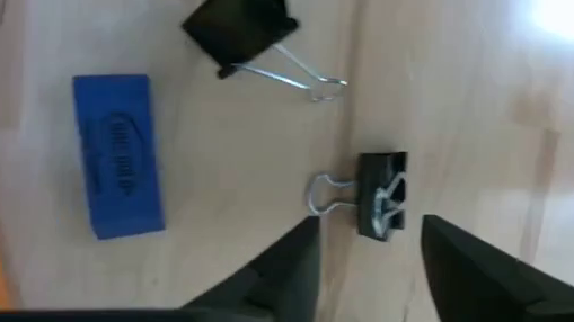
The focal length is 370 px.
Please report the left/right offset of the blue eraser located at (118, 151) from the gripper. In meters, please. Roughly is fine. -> Maybe 0.08 meters left.
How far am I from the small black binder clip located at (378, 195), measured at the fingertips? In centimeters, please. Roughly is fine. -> Looks like 3 centimeters.
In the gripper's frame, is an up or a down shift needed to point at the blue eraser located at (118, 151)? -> The gripper should go up.
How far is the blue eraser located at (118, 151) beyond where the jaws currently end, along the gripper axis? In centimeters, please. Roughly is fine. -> Roughly 1 centimeter ahead of the tips.
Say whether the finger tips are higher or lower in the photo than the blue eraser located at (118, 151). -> The finger tips are lower in the photo.
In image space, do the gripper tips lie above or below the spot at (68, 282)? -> The gripper tips appear above the spot at (68, 282) in the image.
